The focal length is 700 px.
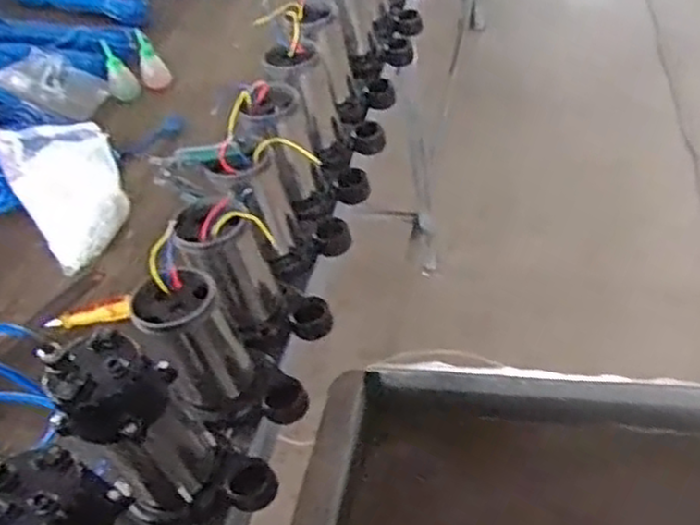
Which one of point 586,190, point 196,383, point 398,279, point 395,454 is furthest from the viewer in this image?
point 586,190

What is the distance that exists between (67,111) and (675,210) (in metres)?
1.767

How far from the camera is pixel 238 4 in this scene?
171.5 cm

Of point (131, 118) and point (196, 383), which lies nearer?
point (196, 383)

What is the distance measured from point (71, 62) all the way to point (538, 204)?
1.392 meters

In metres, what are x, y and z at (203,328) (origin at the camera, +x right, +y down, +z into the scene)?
(-0.155, 0.080, 0.841)

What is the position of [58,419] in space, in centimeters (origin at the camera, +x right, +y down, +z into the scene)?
(-27.0, 15.7, 73.2)

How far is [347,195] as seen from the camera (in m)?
1.207

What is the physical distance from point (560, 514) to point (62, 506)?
2.404 feet

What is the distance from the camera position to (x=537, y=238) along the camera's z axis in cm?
231.4

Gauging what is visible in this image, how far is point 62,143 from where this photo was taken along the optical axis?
3.651 feet

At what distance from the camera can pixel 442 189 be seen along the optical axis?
2.361 m

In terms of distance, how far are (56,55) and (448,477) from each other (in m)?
1.162

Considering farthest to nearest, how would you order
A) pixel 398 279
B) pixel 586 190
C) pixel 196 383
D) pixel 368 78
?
pixel 586 190
pixel 398 279
pixel 368 78
pixel 196 383

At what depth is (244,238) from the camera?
3.099ft

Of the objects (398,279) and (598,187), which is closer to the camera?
(398,279)

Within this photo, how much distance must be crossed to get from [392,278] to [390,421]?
108.5 cm

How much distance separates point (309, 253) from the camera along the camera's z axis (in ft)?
3.617

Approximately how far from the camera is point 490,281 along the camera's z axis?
2.237 meters

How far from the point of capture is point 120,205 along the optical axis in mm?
1216

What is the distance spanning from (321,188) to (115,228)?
1.079ft

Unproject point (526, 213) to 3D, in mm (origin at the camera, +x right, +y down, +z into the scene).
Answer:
(608, -164, 2349)

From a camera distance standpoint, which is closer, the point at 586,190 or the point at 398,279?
the point at 398,279
